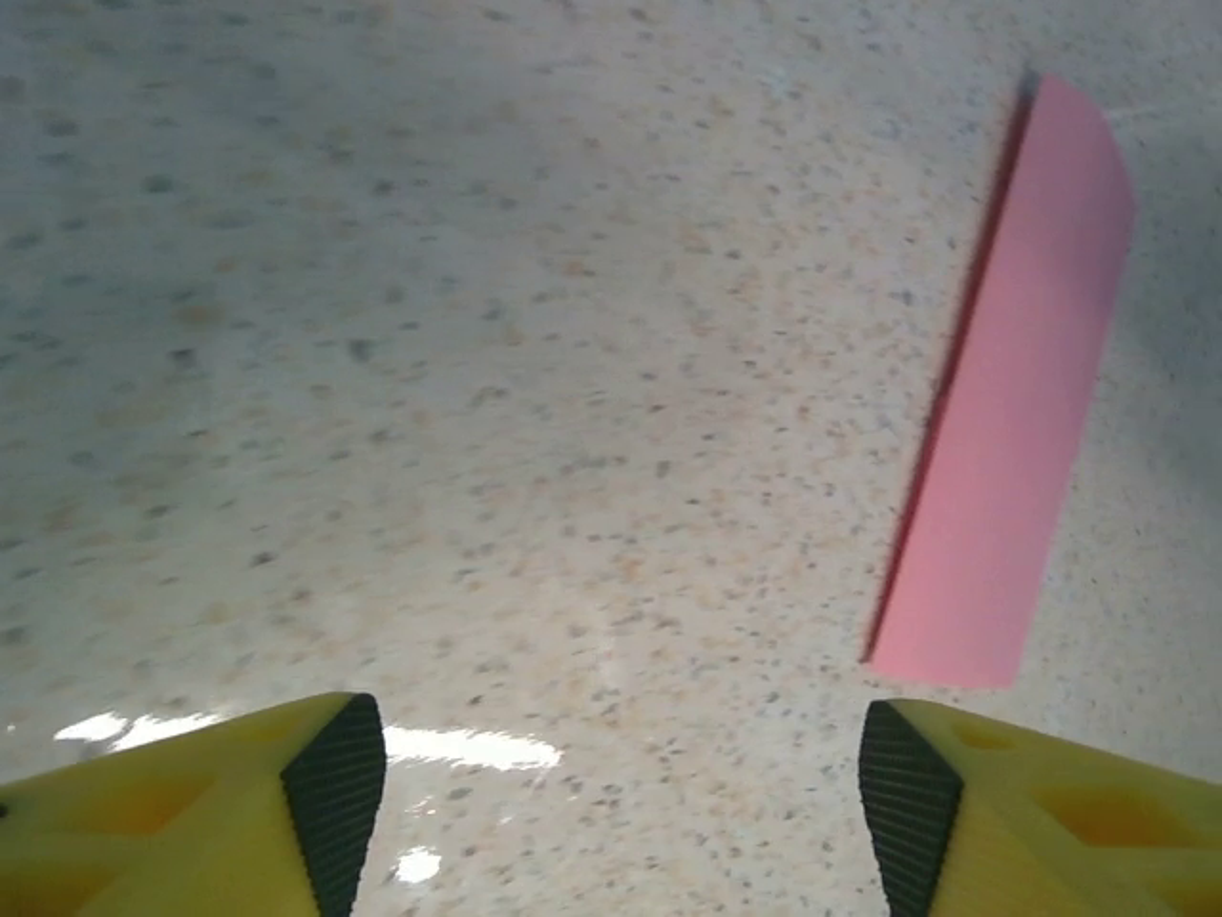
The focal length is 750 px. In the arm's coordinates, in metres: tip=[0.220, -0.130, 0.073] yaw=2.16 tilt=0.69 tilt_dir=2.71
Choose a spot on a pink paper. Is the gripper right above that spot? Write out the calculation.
Pink paper: at (1007, 434)
Where the gripper would land: (432, 596)
Error right in the picture: about 0.203 m
Error up in the picture: about 0.021 m
Picture right, in the arm's axes = (cos(yaw), sin(yaw)) = (cos(2.16), sin(2.16)) = (-0.556, 0.831)
Picture up, in the arm's axes = (-sin(yaw), cos(yaw)) = (-0.831, -0.556)
Move = error right * picture right + error up * picture up = 0.203 * (-0.556, 0.831) + 0.021 * (-0.831, -0.556) = (-0.130, 0.157) m
Target = tip + move = (0.220, -0.130) + (-0.130, 0.157) = (0.090, 0.027) m
Distance to move = sqrt((-0.130)^2 + 0.157^2) = 0.204 m
Lined up (within 0.02 m)? 0.204 >= 0.02, so no
